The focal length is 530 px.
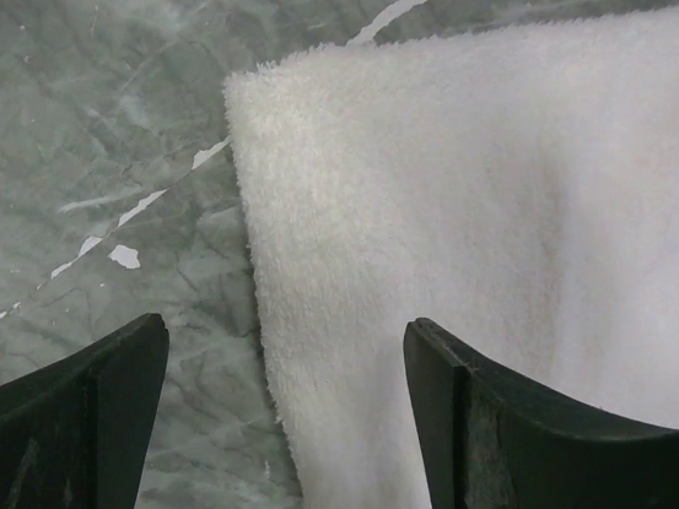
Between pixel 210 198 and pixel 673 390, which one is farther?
pixel 673 390

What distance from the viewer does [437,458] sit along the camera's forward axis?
0.107 m

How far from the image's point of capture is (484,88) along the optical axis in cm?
19.0

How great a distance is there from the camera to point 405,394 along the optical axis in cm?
19.3

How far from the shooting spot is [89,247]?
0.500ft

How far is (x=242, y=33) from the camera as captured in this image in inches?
6.32

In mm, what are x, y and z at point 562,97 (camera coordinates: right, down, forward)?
(82, -58, 202)

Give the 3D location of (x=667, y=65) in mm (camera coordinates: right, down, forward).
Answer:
(125, -72, 211)

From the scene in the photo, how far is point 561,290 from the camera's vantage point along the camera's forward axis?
21.3 cm

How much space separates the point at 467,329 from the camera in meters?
0.199

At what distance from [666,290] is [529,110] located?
0.339 feet

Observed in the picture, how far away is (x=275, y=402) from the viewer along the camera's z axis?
0.178 metres

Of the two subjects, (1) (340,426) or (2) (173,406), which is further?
(1) (340,426)

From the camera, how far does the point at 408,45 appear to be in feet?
0.587

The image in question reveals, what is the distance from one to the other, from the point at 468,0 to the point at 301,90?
6.7 centimetres

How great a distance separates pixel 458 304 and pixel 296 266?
0.207ft

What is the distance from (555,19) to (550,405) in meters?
0.163

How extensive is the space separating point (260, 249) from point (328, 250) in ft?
0.075

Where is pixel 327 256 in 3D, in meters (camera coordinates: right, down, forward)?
(-0.004, 0.001, 0.179)

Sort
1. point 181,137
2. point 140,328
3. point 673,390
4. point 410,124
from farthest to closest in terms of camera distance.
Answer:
point 673,390 > point 410,124 > point 181,137 > point 140,328

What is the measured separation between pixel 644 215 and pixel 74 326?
21.8 centimetres

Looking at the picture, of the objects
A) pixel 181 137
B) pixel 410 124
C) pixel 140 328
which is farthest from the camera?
pixel 410 124

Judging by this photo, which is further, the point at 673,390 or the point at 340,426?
the point at 673,390
